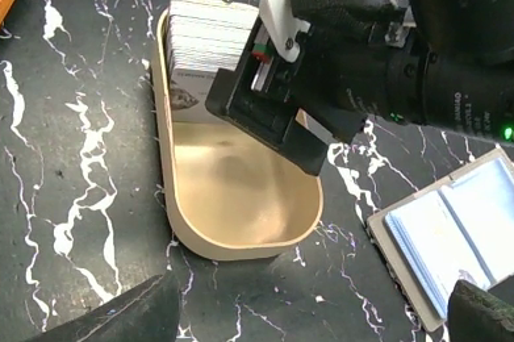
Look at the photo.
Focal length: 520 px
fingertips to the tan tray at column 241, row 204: 0.235 meters
